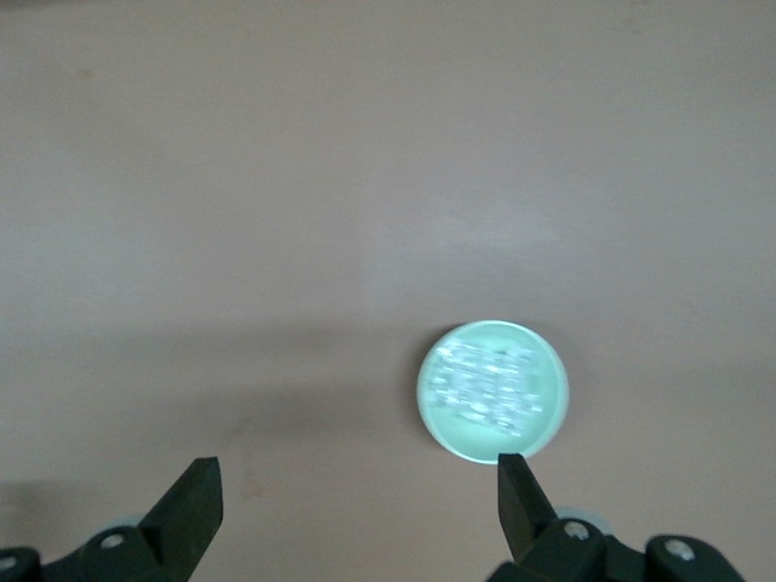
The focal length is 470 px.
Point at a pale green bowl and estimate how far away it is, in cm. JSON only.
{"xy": [478, 441], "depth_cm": 45.6}
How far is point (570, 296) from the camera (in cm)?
48.6
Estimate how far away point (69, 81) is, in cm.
48.8
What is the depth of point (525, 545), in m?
0.116
